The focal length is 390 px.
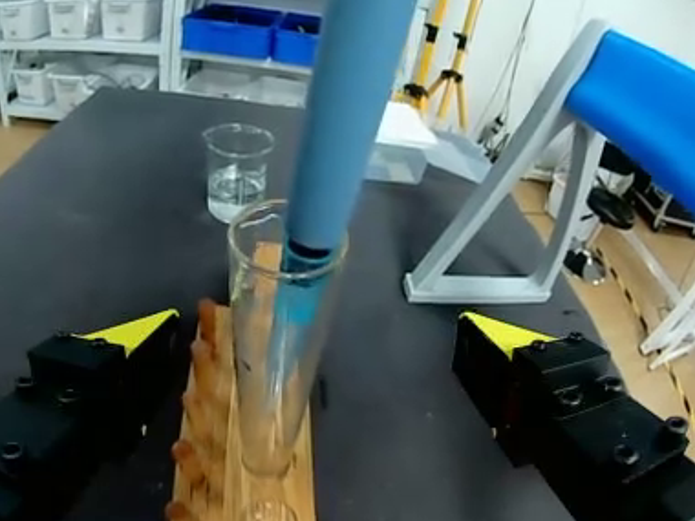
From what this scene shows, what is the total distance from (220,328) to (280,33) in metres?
1.50

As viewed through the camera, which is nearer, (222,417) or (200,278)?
(222,417)

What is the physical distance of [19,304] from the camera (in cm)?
23.2

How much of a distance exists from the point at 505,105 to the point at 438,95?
587 mm

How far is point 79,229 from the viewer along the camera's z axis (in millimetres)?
310

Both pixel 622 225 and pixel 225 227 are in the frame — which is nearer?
pixel 225 227

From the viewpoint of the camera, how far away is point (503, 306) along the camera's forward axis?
1.198 feet

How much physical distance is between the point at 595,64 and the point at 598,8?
9.224 feet

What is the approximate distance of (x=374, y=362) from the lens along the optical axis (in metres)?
0.29

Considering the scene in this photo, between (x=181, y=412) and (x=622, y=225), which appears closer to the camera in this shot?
(x=181, y=412)

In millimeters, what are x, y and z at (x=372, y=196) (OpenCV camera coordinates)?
(30, -77, 463)

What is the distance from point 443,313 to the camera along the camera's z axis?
34.5cm

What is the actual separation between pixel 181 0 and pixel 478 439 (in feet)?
5.97

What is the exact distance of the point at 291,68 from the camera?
1524mm

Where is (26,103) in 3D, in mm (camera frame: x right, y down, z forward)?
(-1901, -818, 1547)

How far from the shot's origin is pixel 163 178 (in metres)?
0.40

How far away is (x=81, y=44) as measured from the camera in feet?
4.40
